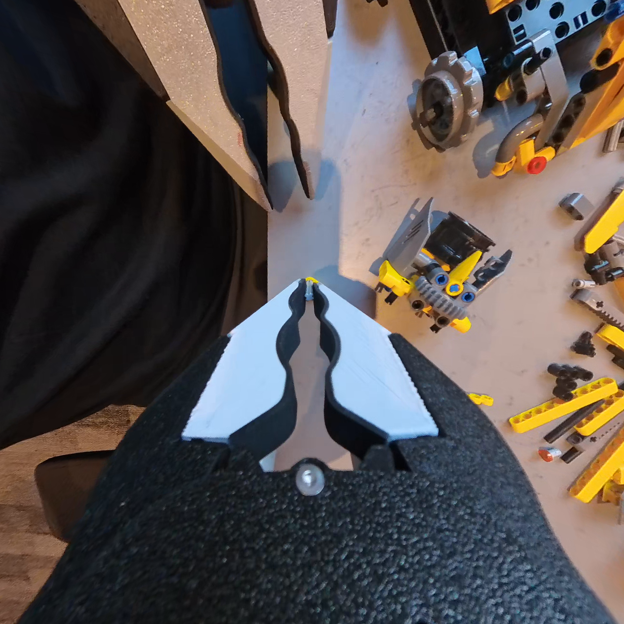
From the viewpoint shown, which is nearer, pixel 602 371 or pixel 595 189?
pixel 595 189

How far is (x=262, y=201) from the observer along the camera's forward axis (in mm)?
143

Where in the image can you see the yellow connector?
(310, 280)

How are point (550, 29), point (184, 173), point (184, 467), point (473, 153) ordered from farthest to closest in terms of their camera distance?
point (184, 173) → point (473, 153) → point (550, 29) → point (184, 467)

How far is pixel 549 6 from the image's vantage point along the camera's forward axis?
11.4 cm

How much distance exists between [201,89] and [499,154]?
0.470 ft

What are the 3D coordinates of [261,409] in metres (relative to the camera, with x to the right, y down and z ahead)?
(-0.013, 0.026, 0.069)

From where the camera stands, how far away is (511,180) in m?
0.158

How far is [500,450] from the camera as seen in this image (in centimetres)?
6.1

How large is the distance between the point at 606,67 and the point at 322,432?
231 mm

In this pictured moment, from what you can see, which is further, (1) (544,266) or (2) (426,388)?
(1) (544,266)

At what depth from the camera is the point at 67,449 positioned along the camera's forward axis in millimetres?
1014

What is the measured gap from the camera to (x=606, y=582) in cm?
21.7

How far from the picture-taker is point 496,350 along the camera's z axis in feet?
0.588

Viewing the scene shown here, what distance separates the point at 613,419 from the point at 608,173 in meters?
0.161

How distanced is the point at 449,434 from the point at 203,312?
0.695 feet

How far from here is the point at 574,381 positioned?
175 millimetres

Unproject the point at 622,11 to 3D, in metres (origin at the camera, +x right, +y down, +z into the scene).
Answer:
(0.101, -0.098, 0.085)
